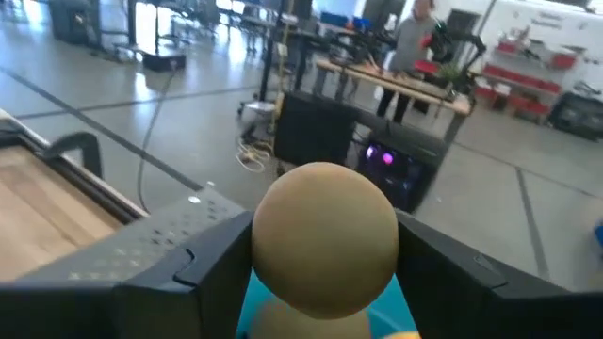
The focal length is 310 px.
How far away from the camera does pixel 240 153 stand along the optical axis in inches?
100.52

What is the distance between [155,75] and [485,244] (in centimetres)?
390.9

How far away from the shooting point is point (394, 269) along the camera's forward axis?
3.54 inches

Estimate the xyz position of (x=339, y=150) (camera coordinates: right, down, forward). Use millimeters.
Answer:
(314, -162, 2378)

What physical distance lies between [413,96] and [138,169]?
2002mm

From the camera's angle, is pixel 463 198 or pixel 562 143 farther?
pixel 562 143

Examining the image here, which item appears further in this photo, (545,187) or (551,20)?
(551,20)

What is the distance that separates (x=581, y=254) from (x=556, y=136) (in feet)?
12.159

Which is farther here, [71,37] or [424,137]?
[71,37]

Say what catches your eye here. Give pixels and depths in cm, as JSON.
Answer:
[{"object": "olive-brown oval fruit", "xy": [324, 234], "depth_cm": 8.2}]

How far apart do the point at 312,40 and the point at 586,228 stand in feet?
10.208

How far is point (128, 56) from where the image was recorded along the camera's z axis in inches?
158.39

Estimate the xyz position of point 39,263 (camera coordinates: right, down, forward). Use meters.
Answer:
(-0.323, 0.114, 0.376)

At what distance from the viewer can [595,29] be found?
4198 millimetres

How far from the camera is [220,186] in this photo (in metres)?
2.085

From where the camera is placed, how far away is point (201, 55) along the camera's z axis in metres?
5.052

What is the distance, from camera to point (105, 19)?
12.999 ft

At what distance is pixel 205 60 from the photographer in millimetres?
4832
